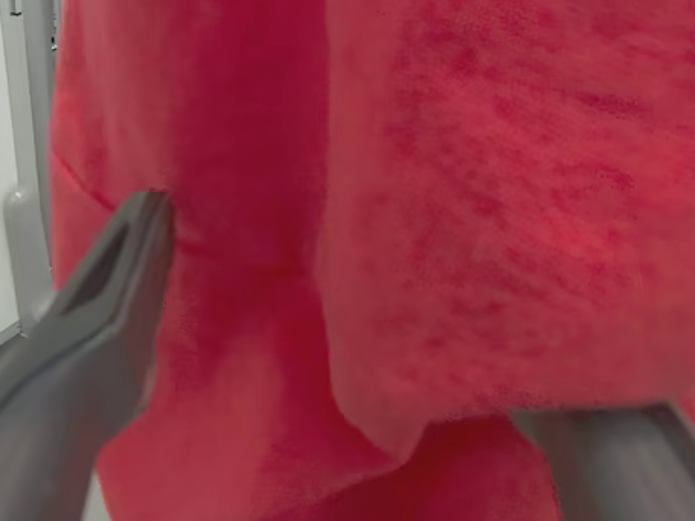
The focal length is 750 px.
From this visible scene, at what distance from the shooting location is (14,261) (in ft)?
2.65

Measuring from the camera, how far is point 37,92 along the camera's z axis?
0.76 metres

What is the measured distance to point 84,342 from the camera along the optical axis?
8.3cm

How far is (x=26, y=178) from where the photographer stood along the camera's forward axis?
0.78 m

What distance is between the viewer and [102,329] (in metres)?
0.09

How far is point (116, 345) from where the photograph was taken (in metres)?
0.09

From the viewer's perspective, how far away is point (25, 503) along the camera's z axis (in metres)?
0.07

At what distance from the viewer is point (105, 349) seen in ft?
0.28

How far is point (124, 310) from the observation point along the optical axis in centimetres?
8.8
